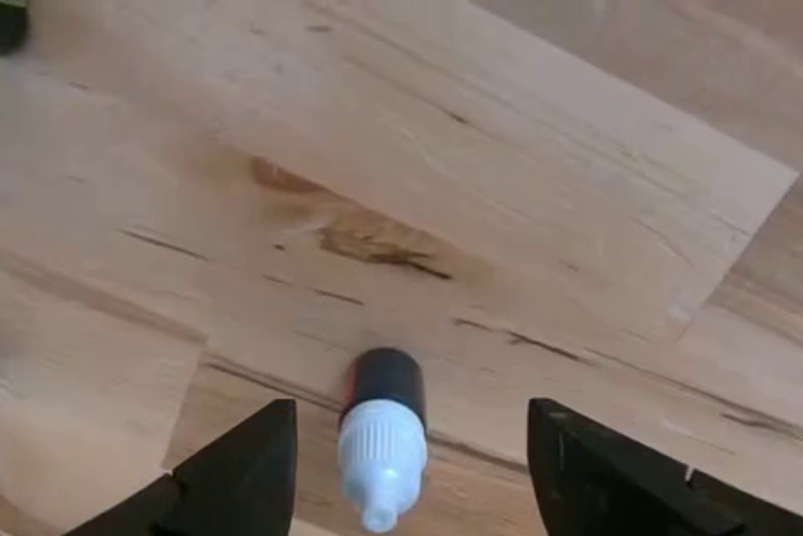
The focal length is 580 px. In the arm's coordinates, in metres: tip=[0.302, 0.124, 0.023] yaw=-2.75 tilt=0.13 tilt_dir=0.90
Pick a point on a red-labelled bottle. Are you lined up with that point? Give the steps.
Red-labelled bottle: pixel (381, 433)
Where the gripper would land: (420, 406)
Error right in the picture ~ -0.006 m
Error up in the picture ~ -0.002 m
Picture right, in the arm's axes = (cos(yaw), sin(yaw)) = (cos(-2.75), sin(-2.75)) = (-0.924, -0.382)
Picture up, in the arm's axes = (-sin(yaw), cos(yaw)) = (0.382, -0.924)
Move = error right * picture right + error up * picture up = -0.006 * (-0.924, -0.382) + (-0.002) * (0.382, -0.924) = (0.005, 0.004) m
Goal = tip + move = (0.302, 0.124) + (0.005, 0.004) = (0.307, 0.128) m
Length of the move = sqrt(0.005**2 + 0.004**2) = 0.006 m
Lined up (within 0.02 m)? 0.006 < 0.02, so yes
